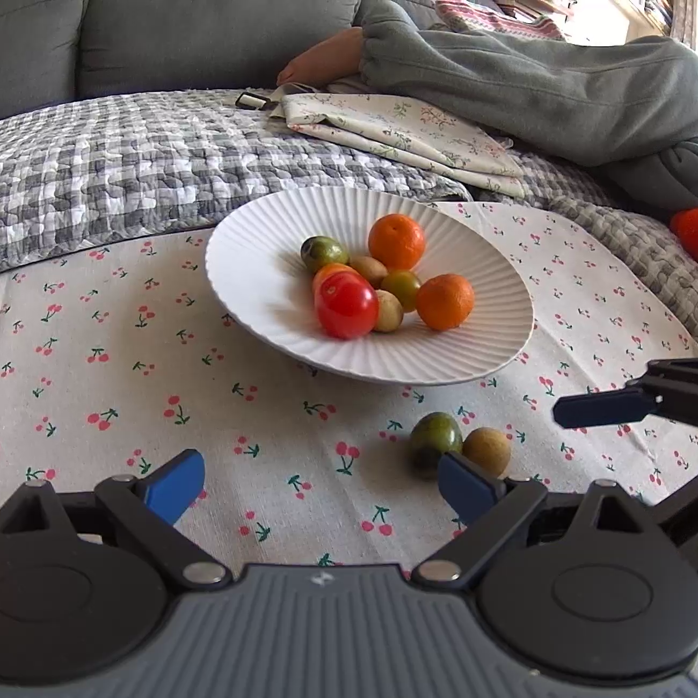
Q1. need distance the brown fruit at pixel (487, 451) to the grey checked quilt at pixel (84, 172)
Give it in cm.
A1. About 37.3 cm apart.

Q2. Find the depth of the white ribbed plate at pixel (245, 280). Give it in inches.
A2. It's roughly 9.2 in from the lens.

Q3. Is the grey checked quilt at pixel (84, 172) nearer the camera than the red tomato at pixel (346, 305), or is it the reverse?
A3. That would be the red tomato.

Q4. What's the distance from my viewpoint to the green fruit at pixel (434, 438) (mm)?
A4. The green fruit at pixel (434, 438) sits about 182 mm away.

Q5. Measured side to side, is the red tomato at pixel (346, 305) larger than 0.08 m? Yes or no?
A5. No.

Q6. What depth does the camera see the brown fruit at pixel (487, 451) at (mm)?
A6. Depth: 181 mm.

